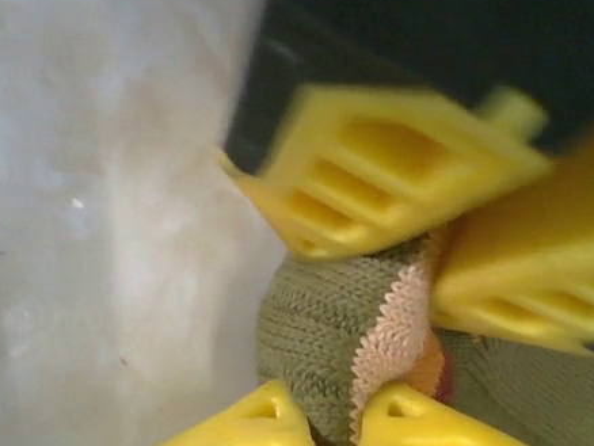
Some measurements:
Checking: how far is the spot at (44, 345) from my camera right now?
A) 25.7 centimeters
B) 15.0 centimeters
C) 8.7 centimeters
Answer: C
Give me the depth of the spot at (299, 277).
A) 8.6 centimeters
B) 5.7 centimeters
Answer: A
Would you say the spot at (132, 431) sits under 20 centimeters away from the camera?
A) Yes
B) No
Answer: A
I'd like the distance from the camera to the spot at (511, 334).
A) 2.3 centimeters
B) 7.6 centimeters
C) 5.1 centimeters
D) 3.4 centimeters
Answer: B
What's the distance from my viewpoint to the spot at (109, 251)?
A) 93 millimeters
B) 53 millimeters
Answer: A
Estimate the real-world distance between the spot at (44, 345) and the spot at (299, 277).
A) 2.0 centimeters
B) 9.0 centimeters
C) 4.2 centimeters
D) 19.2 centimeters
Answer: C
